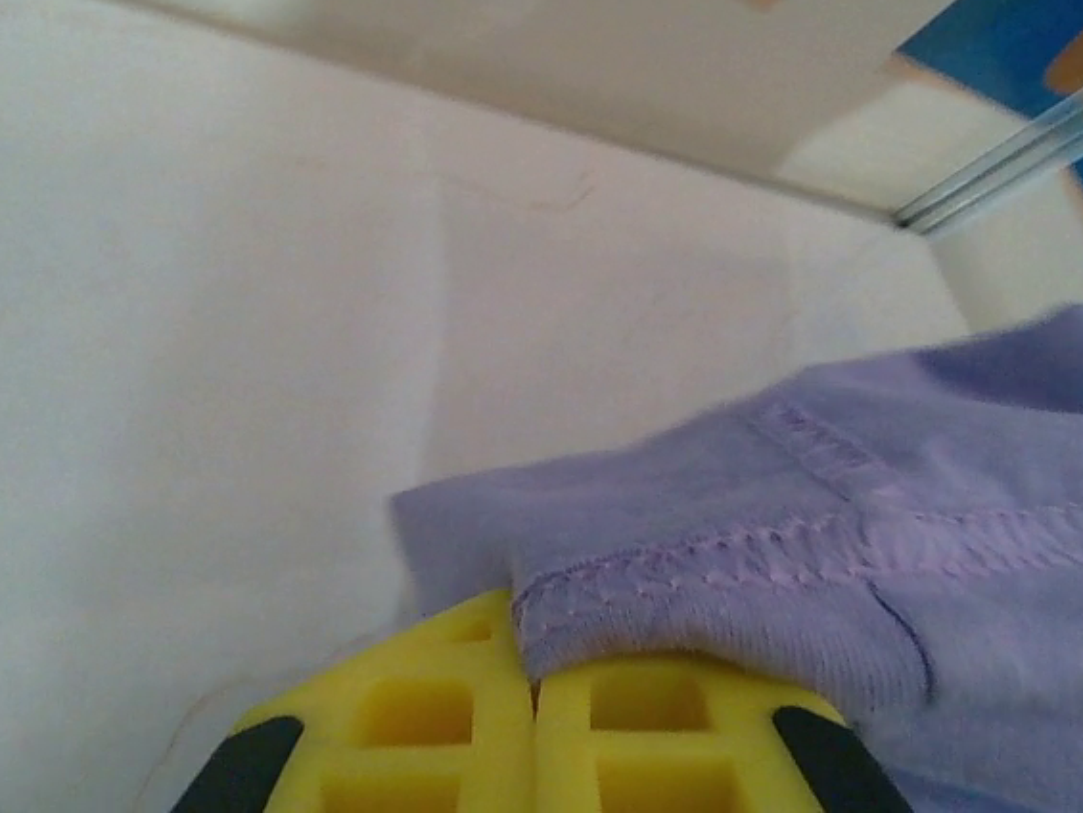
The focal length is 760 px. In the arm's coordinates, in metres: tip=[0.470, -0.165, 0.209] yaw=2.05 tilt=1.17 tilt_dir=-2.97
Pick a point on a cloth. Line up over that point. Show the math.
Cloth: at (796, 564)
Where the gripper would land: (538, 632)
Gap right in the picture ≈ 0.012 m
Gap up in the picture ≈ 0.001 m
Picture right, in the arm's axes = (cos(yaw), sin(yaw)) = (cos(2.05), sin(2.05)) = (-0.461, 0.887)
Picture up, in the arm's axes = (-sin(yaw), cos(yaw)) = (-0.887, -0.461)
Move = gap right · picture right + gap up · picture up = 0.012 · (-0.461, 0.887) + 0.001 · (-0.887, -0.461) = (-0.006, 0.010) m
Target = tip + move = (0.470, -0.165) + (-0.006, 0.010) = (0.464, -0.155) m
Length of the move = √((-0.006)² + 0.010²) = 0.012 m
Lined up before moving (within 0.02 m)? 0.012 < 0.02, so yes
